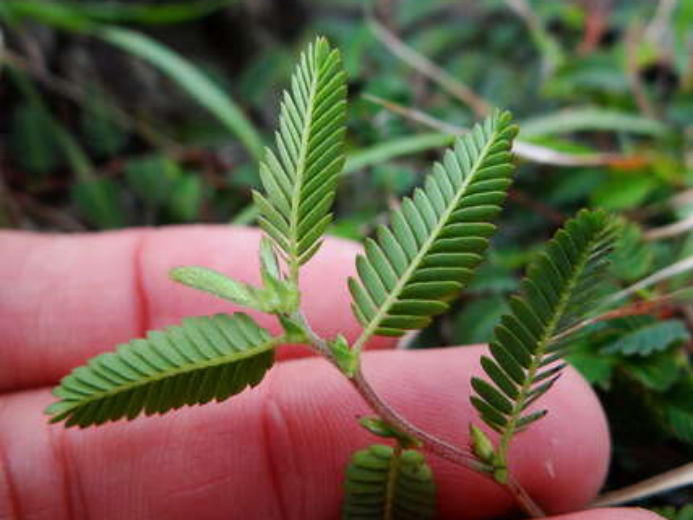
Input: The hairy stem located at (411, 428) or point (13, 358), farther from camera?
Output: Point (13, 358) sits farther back.
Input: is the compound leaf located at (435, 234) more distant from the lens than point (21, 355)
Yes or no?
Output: No
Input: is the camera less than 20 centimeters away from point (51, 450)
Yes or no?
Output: Yes
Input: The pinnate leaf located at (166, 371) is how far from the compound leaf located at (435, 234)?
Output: Looks like 2.7 centimeters.
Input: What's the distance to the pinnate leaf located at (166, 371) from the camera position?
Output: 10.1 centimeters from the camera.
